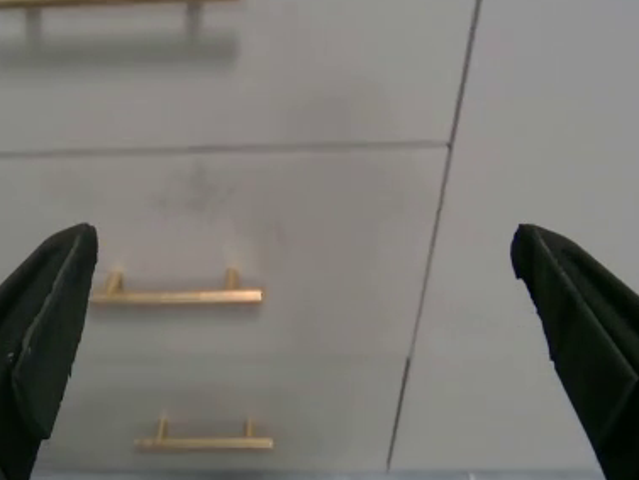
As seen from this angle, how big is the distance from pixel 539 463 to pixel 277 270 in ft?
1.767

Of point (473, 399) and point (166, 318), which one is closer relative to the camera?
point (166, 318)

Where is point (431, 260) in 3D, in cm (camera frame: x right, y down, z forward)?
(9.6, 1.8, 49.5)

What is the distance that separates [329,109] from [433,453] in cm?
54.3

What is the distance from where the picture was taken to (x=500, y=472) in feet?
2.542

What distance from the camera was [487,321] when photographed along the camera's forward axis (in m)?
0.561

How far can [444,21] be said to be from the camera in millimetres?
354

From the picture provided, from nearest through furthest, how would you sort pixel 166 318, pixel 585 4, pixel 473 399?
pixel 585 4 → pixel 166 318 → pixel 473 399

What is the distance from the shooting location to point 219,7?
32.9cm

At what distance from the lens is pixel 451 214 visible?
18.19 inches

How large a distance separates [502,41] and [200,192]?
232 mm

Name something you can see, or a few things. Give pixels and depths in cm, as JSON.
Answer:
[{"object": "drawer fronts", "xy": [166, 202], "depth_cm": 42.0}]

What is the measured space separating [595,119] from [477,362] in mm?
292

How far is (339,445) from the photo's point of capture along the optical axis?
0.721 m

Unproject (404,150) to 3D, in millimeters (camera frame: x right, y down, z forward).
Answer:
(61, -66, 414)

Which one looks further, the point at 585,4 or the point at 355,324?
the point at 355,324

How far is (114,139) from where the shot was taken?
378 millimetres

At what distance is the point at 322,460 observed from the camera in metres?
0.752
